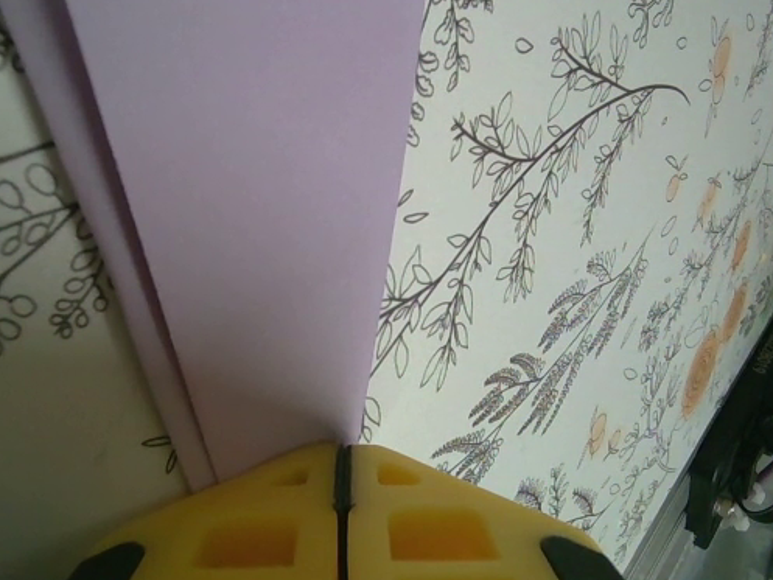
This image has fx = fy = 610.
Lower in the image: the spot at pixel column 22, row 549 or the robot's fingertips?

the spot at pixel column 22, row 549

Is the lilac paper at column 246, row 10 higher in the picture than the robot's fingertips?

yes

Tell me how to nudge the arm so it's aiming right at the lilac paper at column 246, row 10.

0.4 inches left, then 2.7 inches up

